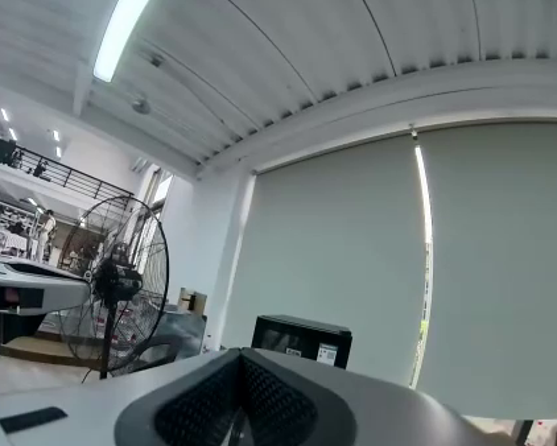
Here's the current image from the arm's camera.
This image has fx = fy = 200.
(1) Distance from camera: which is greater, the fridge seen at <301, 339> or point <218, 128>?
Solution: Point <218, 128>.
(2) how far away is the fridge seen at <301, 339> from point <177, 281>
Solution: 240 cm.
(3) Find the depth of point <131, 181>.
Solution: 662 cm.
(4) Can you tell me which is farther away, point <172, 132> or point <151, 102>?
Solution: Point <172, 132>.
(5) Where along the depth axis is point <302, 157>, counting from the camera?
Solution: 225 cm.
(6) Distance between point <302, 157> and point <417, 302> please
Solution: 176 cm.
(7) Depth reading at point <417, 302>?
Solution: 115 cm.
